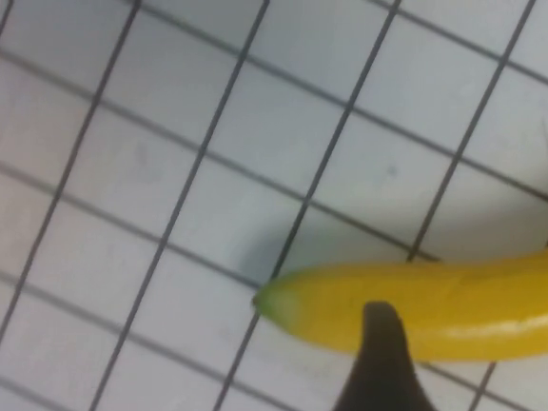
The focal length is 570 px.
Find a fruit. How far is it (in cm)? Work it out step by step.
Location: (538, 303)
Edge pixels: (431, 264), (447, 360)
Apparent span = √((447 - 431)² + (360 - 264)²) = 97 px
Physical span ≈ 3.3 cm
Depth = focal length × physical span / apparent span = 570 × 3.3 / 97 = 19.4 cm
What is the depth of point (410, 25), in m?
0.223
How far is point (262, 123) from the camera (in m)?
0.227
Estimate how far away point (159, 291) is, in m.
0.230
